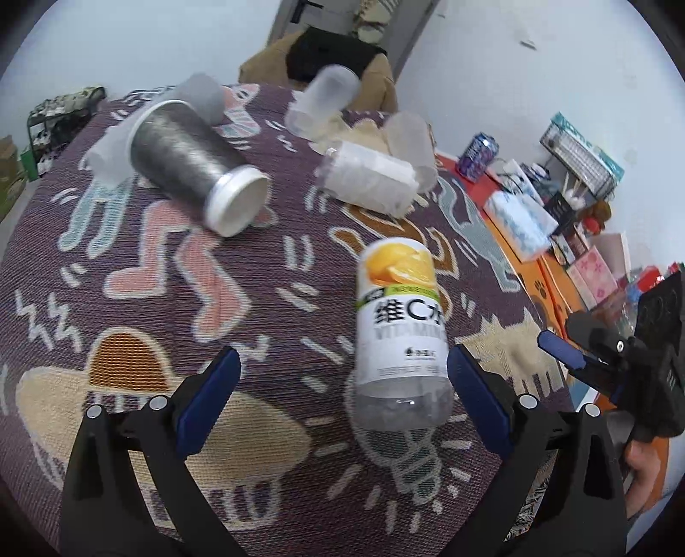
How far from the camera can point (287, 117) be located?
1.092 ft

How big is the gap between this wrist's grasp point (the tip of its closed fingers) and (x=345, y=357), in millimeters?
63

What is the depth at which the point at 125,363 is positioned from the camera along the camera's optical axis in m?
0.123

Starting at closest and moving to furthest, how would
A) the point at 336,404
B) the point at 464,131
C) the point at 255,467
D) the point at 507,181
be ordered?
the point at 255,467 → the point at 336,404 → the point at 507,181 → the point at 464,131

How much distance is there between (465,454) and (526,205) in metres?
0.439

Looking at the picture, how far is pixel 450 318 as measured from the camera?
250 millimetres

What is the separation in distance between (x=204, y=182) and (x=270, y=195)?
0.320 feet

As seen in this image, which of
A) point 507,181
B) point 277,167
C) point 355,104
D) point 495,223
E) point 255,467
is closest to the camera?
point 255,467

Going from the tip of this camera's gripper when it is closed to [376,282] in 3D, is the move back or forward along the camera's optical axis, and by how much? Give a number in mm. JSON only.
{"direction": "forward", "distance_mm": 44}

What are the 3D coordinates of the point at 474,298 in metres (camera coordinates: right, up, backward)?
(0.154, -0.028, -0.282)

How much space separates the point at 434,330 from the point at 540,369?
243 mm

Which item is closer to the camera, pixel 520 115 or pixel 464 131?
pixel 520 115

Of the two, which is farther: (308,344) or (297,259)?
(297,259)

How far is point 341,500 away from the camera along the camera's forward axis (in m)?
0.125

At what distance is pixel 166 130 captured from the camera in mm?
160

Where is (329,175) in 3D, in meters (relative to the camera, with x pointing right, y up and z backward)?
(-0.013, 0.100, -0.254)

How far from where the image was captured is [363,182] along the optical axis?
0.258m

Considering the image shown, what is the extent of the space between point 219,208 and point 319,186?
0.463 feet

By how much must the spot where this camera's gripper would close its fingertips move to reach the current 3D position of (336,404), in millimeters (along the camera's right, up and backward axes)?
(-4, -54, -35)

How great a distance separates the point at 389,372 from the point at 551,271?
1.824 ft

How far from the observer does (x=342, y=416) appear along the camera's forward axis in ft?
0.531

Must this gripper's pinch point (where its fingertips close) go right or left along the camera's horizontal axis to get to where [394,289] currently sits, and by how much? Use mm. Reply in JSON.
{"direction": "right", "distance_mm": 33}

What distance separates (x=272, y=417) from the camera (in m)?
0.146

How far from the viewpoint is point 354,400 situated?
0.172 m

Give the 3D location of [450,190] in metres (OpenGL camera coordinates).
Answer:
(0.195, 0.152, -0.433)

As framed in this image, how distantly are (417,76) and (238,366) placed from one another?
1.793 metres

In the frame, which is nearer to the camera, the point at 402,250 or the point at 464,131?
the point at 402,250
